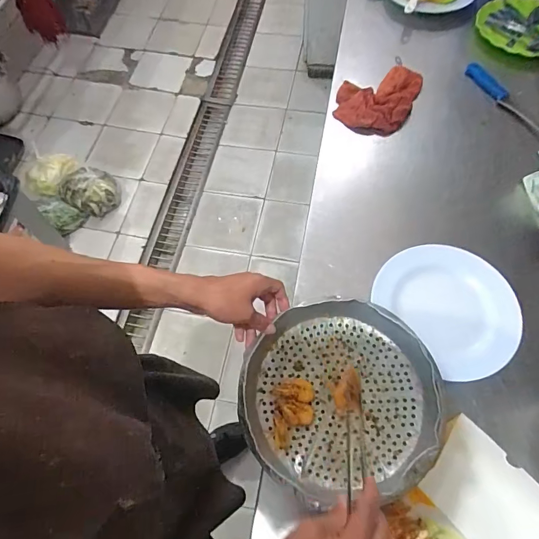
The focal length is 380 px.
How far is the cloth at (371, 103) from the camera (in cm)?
82.2
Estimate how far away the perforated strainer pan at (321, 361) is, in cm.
50.0
